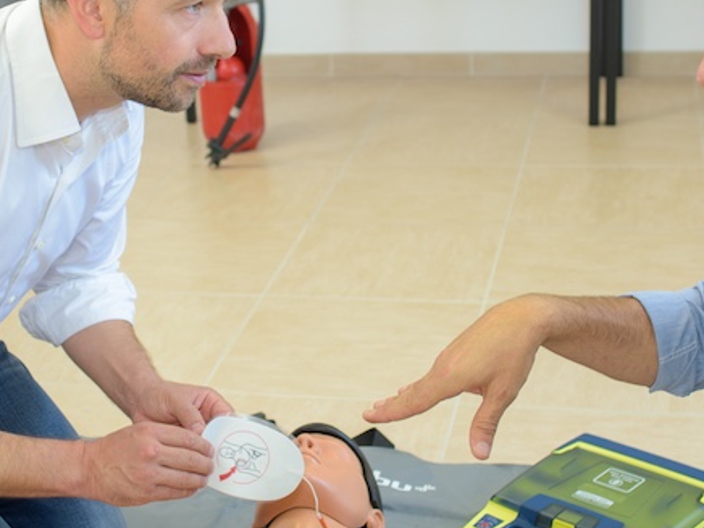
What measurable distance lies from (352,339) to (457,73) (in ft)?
7.43

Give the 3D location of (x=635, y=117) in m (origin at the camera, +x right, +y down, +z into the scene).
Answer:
(0.84, -0.43, 4.40)

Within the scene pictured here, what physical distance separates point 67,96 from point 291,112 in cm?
299

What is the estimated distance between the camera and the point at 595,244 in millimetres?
3328

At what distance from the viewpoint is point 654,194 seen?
3660 millimetres

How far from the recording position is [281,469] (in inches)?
72.8

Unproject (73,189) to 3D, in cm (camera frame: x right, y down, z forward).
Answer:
(-34, -9, 181)

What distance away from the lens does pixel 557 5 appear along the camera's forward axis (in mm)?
4845

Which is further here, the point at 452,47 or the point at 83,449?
the point at 452,47

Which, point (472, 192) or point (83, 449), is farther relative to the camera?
point (472, 192)

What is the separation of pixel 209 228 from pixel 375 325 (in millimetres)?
759

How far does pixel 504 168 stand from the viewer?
394 centimetres

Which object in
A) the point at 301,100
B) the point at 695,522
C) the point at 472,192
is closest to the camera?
the point at 695,522

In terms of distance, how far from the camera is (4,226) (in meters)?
1.69

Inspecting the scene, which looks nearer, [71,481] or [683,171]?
[71,481]

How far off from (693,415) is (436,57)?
105 inches

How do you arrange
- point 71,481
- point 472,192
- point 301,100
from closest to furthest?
1. point 71,481
2. point 472,192
3. point 301,100

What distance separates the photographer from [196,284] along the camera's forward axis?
3216mm

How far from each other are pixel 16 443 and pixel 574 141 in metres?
2.77

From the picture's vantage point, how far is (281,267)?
331 cm

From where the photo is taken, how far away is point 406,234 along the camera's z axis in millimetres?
3474

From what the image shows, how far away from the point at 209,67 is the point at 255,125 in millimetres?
2467

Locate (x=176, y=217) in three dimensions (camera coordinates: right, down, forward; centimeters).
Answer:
(-43, -12, 367)
